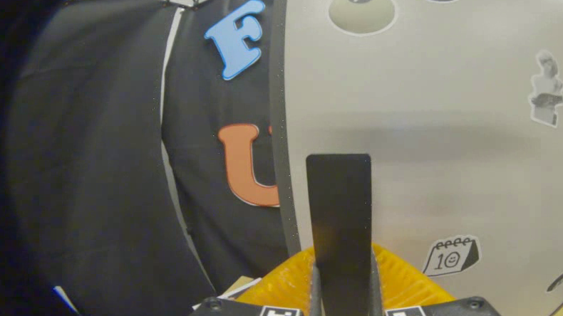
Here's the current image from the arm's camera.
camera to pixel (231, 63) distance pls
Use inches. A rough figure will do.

About 35 inches

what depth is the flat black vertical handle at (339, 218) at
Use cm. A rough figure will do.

About 11 centimeters

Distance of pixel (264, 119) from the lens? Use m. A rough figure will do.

About 0.85 meters

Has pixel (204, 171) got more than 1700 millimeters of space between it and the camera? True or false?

False

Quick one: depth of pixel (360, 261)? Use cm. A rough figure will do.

About 11 centimeters

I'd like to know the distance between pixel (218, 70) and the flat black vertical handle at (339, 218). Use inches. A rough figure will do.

About 38 inches

